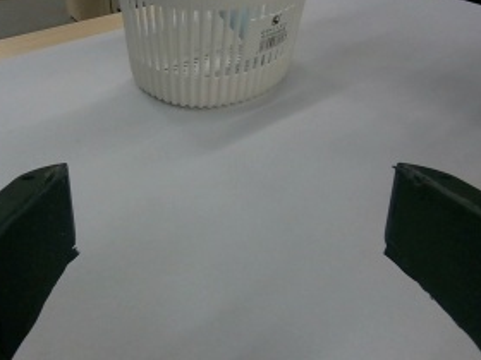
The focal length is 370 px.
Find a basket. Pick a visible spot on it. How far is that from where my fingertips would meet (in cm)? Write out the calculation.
Where the fingertips would meet: at (232, 178), depth ≈ 11.4 cm
Basket: at (210, 28), depth ≈ 25.9 cm
Ahead = object depth - fingertip depth = 25.9 - 11.4 = 14.5 cm
Right of the fingertips ≈ -0.3 cm
Down from the fingertips ≈ -9.5 cm
Total distance = sqrt(ahead^2 + right^2 + down^2) = sqrt(14.5^2 + (-0.3)^2 + (-9.5)^2) = 17.3 cm
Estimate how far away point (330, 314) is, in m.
0.182
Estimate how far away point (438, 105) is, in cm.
32.3
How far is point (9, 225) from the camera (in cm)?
6.6
